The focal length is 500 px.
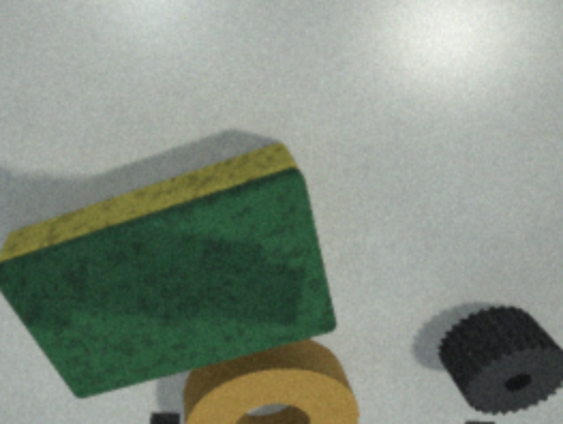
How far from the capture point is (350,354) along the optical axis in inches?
8.56

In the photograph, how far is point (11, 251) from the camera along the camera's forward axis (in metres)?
0.139

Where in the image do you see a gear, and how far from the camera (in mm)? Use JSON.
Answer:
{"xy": [499, 356], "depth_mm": 201}

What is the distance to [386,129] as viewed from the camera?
168mm

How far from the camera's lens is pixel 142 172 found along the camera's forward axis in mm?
154

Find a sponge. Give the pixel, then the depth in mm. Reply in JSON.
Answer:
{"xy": [172, 275], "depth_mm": 147}
